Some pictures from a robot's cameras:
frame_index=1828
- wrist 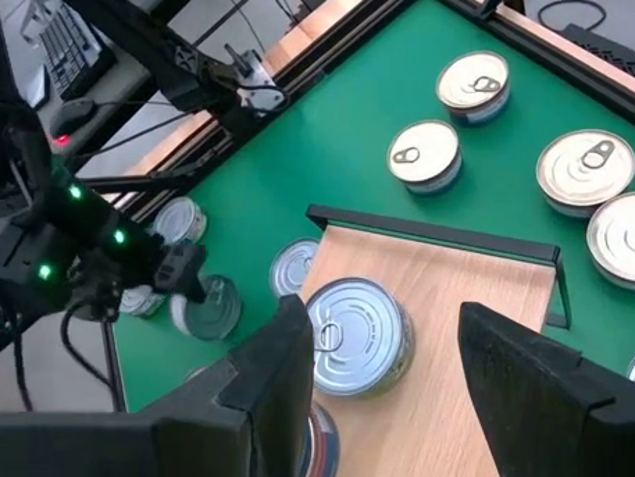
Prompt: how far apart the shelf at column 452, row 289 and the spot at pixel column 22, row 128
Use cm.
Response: 37.2 cm

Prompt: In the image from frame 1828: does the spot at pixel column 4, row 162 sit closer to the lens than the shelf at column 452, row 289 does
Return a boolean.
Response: false

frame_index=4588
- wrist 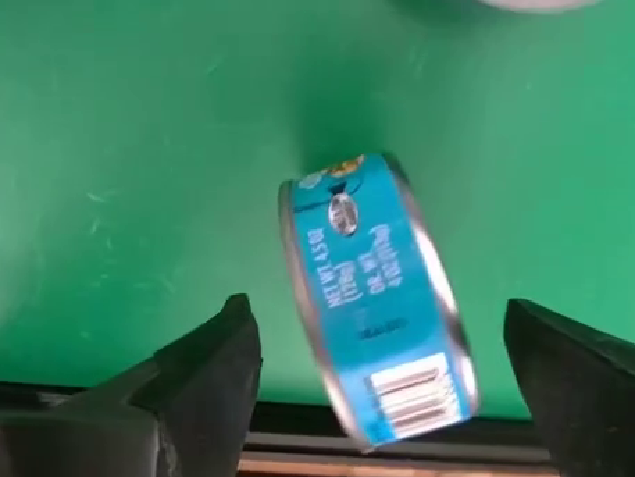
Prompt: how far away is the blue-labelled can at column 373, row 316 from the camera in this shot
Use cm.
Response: 10.0 cm

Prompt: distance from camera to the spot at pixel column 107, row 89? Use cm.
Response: 15.0 cm

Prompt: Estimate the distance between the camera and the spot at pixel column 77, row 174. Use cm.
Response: 16.3 cm

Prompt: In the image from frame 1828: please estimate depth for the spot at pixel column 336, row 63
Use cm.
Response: 74.7 cm

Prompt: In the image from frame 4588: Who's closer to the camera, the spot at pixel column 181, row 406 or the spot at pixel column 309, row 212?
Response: the spot at pixel column 181, row 406

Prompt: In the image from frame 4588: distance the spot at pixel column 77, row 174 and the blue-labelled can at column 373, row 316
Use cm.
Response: 12.2 cm

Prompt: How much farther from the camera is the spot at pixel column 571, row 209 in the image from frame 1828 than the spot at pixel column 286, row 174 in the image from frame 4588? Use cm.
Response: 26.0 cm

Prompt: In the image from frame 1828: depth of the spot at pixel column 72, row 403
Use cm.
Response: 200.0 cm

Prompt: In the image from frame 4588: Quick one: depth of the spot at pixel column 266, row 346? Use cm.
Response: 19.5 cm

